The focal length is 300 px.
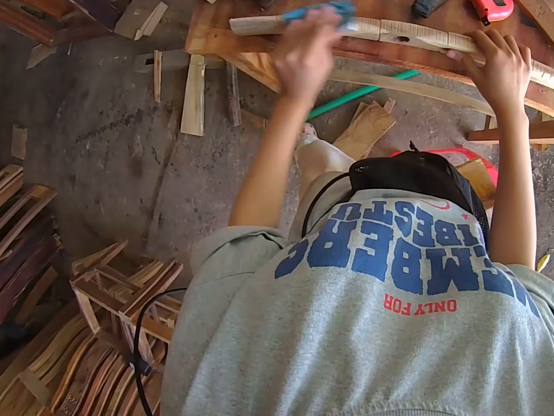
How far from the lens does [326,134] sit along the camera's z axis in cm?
125.9

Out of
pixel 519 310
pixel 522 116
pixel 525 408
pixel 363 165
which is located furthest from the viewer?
pixel 363 165

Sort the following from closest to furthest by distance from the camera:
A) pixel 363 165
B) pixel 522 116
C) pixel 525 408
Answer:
1. pixel 525 408
2. pixel 522 116
3. pixel 363 165

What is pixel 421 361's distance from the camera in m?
0.159

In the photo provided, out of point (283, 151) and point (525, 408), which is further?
point (283, 151)

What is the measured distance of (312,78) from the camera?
1.188ft

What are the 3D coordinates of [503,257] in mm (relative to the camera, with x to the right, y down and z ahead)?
(278, 57, 282)

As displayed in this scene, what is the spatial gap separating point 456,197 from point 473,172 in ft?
1.413

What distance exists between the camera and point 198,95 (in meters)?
1.341

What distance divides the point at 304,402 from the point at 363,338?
5.9 cm

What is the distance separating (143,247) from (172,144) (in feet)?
2.040

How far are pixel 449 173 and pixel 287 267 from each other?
28.2 centimetres

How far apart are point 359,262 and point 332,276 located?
0.99 inches

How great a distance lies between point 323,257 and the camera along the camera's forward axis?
21.4 centimetres

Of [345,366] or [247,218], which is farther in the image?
[247,218]

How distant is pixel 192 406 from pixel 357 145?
1198 millimetres

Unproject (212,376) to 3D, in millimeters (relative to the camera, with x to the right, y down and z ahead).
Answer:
(-48, 109, 171)

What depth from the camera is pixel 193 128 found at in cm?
139.4

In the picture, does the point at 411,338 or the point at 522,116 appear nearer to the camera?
the point at 411,338

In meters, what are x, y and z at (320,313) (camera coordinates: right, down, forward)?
(0.027, 0.069, 0.184)

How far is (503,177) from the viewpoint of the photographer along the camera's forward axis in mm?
292

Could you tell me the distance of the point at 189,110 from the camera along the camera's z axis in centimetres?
136.6

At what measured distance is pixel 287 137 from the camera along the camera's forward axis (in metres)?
0.382
